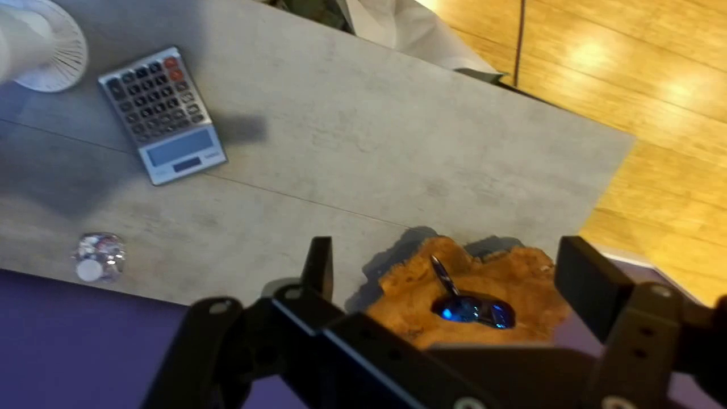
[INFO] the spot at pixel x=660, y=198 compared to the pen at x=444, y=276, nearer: pen at x=444, y=276
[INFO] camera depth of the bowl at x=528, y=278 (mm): 617
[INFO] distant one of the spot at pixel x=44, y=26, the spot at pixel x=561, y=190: spot at pixel x=561, y=190
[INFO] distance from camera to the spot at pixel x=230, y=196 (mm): 564
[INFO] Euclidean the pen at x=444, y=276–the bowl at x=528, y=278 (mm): 127
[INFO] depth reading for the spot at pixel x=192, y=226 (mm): 578
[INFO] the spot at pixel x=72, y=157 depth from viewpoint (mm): 524
